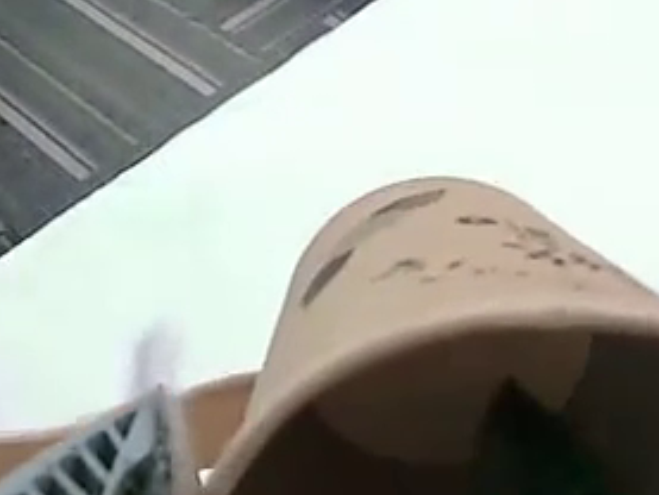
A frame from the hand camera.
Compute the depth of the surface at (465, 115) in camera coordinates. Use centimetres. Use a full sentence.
From the lens, the surface at (465, 115) is about 43.4 centimeters away.

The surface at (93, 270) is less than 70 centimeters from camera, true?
Yep

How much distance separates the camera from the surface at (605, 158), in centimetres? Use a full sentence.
The surface at (605, 158) lies at roughly 41.9 centimeters from the camera.

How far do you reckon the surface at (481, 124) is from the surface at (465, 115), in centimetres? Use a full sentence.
The surface at (481, 124) and the surface at (465, 115) are 0.8 centimeters apart.

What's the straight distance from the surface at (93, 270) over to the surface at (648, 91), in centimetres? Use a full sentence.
The surface at (93, 270) and the surface at (648, 91) are 22.5 centimeters apart.

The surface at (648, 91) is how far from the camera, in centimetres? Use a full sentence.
The z-distance from the camera to the surface at (648, 91) is 43.7 centimeters.

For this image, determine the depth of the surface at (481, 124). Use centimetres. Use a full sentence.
The camera sees the surface at (481, 124) at a depth of 43.2 centimeters.

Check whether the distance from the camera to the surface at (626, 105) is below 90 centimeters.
Yep

